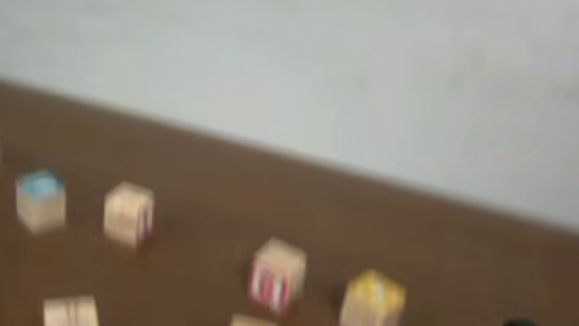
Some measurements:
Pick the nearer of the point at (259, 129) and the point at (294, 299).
The point at (294, 299).
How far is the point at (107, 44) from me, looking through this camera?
67.1 cm.
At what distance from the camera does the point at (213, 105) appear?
67.3 cm.
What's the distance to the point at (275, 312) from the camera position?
43.5 cm.
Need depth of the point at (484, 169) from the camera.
63.5 cm.
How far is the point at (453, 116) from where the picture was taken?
61.9 cm.
